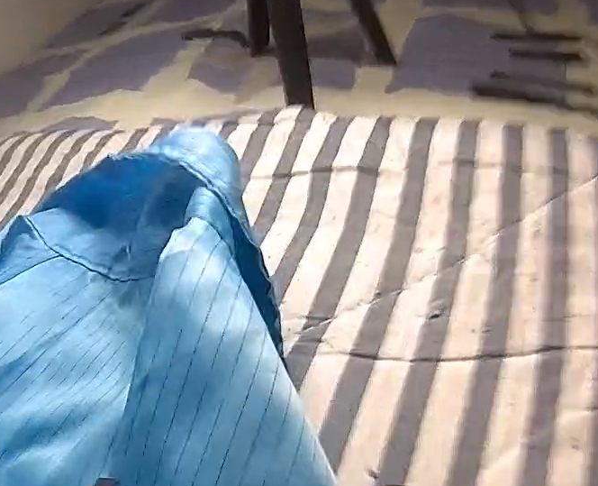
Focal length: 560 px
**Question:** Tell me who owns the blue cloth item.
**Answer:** I can't tell who owns the blue cloth item from the photo.

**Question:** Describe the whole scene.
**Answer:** A blue piece of clothing with thin dark stripes lies at the left on a creased cloth with grey and pale stripes. Behind it, dark furniture legs stand on a floor with a patchy purple-grey and cream pattern. Light and shadow fall across the fabrics.

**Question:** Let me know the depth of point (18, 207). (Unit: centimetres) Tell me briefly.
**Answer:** 28.7 centimetres or so.

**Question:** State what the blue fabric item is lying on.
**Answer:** The blue fabric item is lying on a striped cloth.

